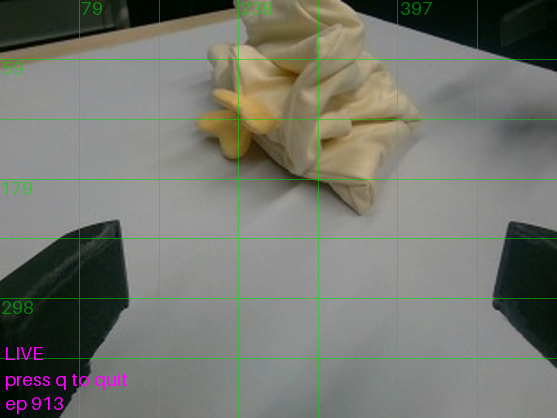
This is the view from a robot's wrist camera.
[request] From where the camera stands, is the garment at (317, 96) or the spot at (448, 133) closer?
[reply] the garment at (317, 96)
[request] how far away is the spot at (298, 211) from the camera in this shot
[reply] 242mm
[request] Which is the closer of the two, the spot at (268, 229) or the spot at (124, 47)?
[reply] the spot at (268, 229)
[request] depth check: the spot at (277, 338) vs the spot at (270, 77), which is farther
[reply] the spot at (270, 77)
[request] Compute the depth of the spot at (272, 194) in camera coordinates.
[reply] 251mm
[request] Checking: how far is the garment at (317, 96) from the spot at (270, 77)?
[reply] 60mm
